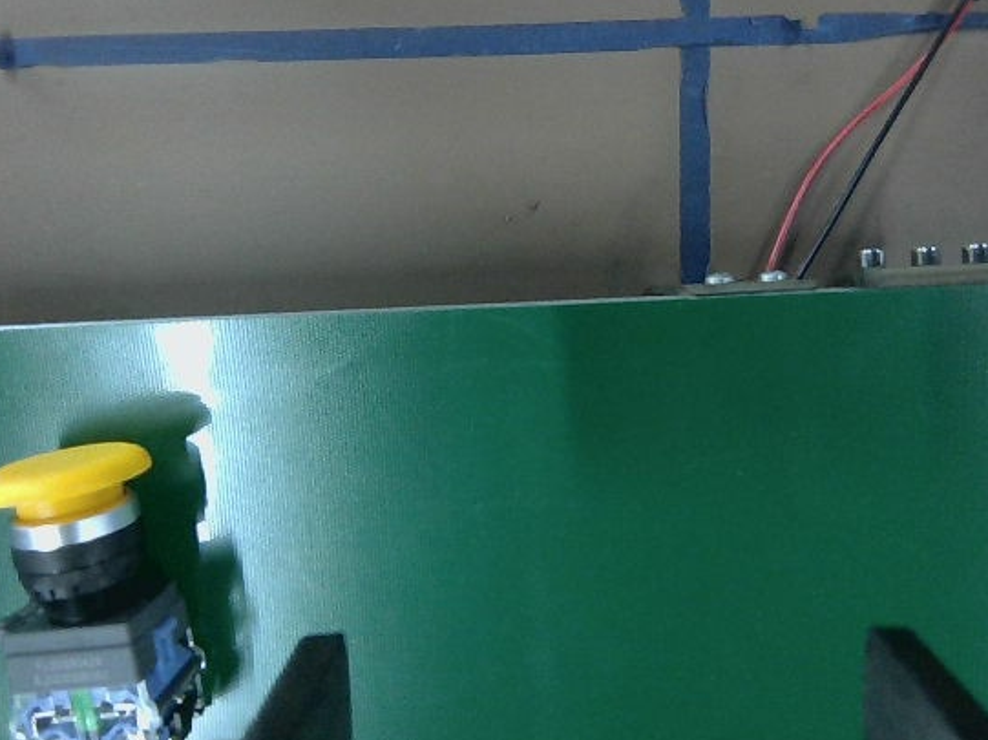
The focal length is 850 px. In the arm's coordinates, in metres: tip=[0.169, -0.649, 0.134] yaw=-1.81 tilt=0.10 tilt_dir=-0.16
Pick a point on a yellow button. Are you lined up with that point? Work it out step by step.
Yellow button: pixel (66, 485)
Going straight down, the gripper lands at: (585, 554)
Error right in the image ≈ -0.131 m
Error up in the image ≈ 0.025 m
Image right, in the arm's axes = (cos(yaw), sin(yaw)) = (cos(-1.81), sin(-1.81)) = (-0.237, -0.972)
Image up, in the arm's axes = (-sin(yaw), cos(yaw)) = (0.972, -0.237)
Move = error right × image right + error up × image up = -0.131 × (-0.237, -0.972) + 0.025 × (0.972, -0.237) = (0.055, 0.121) m
Target = tip + move = (0.169, -0.649) + (0.055, 0.121) = (0.224, -0.528) m
Length of the move = √(0.055² + 0.121²) = 0.133 m
Lined up (within 0.02 m)? 0.133 ≥ 0.02, so no
